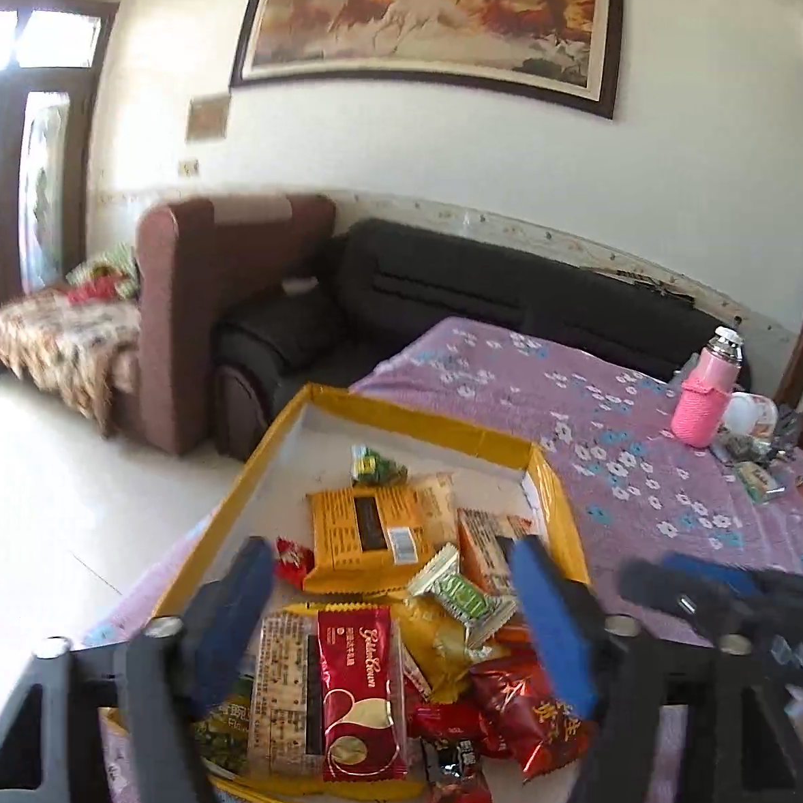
Imagine someone sliding the yellow-rimmed tray at pixel [557, 489] over to the red Golden Crown packet at pixel [356, 694]. Right or left, in the image?
Answer:
Left.
Toward the brown armchair at pixel [195, 311]: must the yellow-rimmed tray at pixel [557, 489] shift left or right in the frame?
Answer:
Left.
Considering only horizontal position, should the pink bottle at pixel [703, 400] be moved right or left to be centred in the frame?
Answer:
Left.
If someone slid the red Golden Crown packet at pixel [356, 694] over to the brown armchair at pixel [195, 311], would it travel up or down in the frame?
Answer:
Up.
